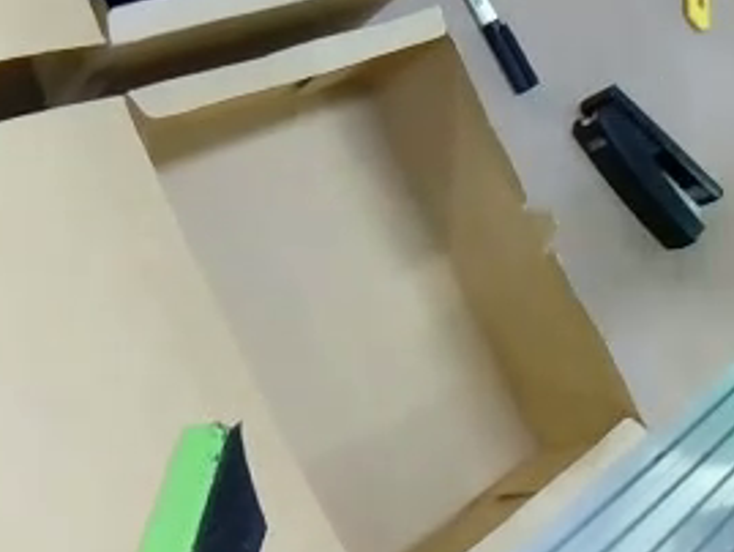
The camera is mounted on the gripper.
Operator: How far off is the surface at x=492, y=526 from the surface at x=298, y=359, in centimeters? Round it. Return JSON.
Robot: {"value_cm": 13}
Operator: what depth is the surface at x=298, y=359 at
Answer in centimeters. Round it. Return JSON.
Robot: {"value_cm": 49}
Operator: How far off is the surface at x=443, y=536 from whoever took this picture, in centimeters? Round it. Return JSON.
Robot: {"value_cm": 47}
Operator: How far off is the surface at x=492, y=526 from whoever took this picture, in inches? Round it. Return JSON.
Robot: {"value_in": 17}
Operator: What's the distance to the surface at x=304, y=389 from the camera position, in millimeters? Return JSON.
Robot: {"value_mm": 489}
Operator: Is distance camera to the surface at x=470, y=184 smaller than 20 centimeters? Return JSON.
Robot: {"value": false}
